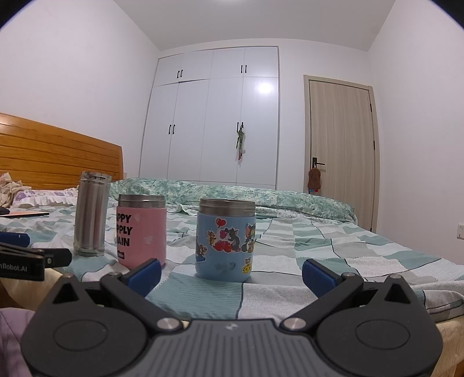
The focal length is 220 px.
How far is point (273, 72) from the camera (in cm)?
223.1
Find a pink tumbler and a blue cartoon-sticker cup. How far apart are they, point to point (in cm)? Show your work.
Pink tumbler: pixel (141, 215), depth ≈ 28.4 cm
Blue cartoon-sticker cup: pixel (226, 223), depth ≈ 26.2 cm
Offset in the image plane ≈ 12.0 cm
Depth offset = 28.4 - 26.2 = 2.2 cm
Straight-line distance = sqrt(offset in the image plane^2 + depth offset^2) = sqrt(12.0^2 + 2.2^2) = 12.2 cm
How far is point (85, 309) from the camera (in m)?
0.053
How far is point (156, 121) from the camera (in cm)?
253.5
